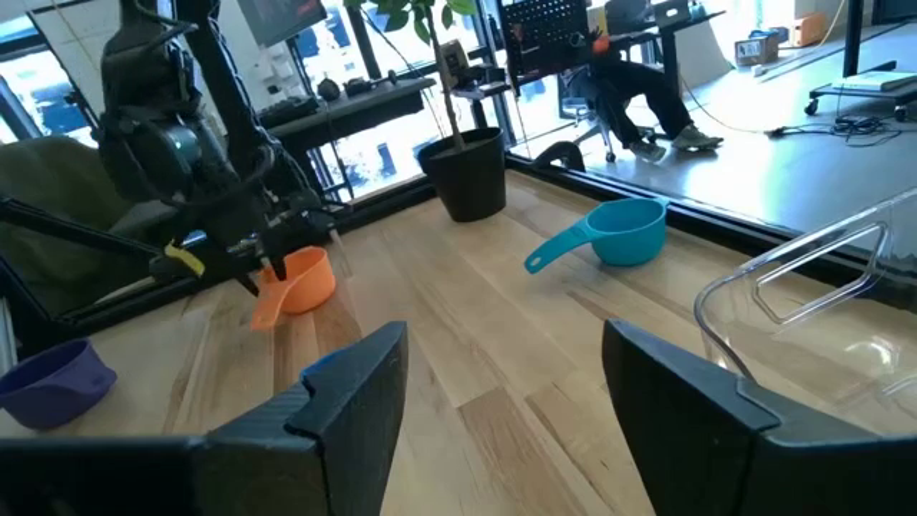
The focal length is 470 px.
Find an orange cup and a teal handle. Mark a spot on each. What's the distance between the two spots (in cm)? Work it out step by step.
Orange cup: at (294, 294), depth ≈ 51.6 cm
Teal handle: at (578, 235), depth ≈ 41.8 cm
Offset across the image ≈ 29.8 cm
Depth offset = 51.6 - 41.8 = 9.8 cm
Total distance = sqrt(offset across the image^2 + depth offset^2) = sqrt(29.8^2 + 9.8^2) = 31.4 cm
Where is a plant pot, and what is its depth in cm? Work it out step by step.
Location: (466, 172)
Edges: (460, 150), (478, 220)
Apparent span = sqrt((478 - 460)^2 + (220 - 150)^2) = 72 px
Physical span ≈ 9.7 cm
Distance = focal length * physical span / apparent span = 470 * 9.7 / 72 = 63.3 cm
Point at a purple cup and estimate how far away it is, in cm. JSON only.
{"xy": [59, 381], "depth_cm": 44.3}
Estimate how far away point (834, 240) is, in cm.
21.7
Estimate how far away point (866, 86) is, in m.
2.539
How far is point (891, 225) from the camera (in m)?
0.238
